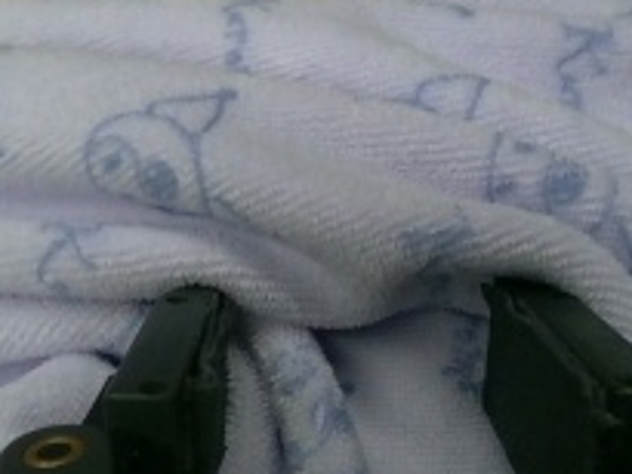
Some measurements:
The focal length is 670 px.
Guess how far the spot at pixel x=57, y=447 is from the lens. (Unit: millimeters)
Estimated at 66 mm.
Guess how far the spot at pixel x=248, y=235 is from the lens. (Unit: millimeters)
Estimated at 101 mm.
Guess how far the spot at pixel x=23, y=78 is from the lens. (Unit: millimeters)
Estimated at 111 mm.
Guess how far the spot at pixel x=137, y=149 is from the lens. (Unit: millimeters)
Estimated at 99 mm.
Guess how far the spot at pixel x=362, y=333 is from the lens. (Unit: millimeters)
Estimated at 128 mm.
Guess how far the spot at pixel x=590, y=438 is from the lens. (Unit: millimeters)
Estimated at 70 mm.
